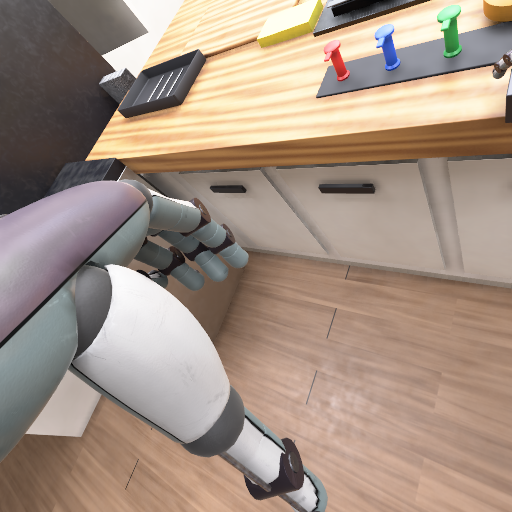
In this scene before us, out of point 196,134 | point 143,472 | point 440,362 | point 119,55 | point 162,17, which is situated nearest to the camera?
point 196,134

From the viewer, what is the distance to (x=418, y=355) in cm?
124.8

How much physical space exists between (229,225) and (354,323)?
73.6 centimetres

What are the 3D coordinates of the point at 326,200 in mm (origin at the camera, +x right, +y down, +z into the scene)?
(224, -177, 1079)

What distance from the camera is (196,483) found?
147.4cm

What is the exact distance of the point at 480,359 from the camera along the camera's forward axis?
114.5 centimetres

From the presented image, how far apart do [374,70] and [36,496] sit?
262.7 cm

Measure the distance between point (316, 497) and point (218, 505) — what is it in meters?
1.564

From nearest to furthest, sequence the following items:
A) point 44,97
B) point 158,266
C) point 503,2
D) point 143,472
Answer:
point 158,266, point 503,2, point 44,97, point 143,472

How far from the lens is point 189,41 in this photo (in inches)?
53.13

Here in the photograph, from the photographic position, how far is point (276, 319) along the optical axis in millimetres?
1634

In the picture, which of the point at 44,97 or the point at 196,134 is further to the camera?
the point at 44,97

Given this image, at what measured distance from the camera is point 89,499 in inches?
68.31

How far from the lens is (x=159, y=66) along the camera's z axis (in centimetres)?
134.7

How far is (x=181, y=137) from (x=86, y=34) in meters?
1.418

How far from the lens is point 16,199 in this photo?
137.1 centimetres

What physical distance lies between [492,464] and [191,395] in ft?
4.314

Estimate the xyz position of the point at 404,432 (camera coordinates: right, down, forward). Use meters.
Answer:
(0.510, 0.607, 1.165)

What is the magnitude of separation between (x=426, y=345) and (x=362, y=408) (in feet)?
1.092

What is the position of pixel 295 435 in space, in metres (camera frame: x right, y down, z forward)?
(0.157, 0.714, 1.348)

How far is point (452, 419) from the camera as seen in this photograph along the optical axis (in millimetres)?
1113

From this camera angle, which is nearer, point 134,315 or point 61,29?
point 134,315
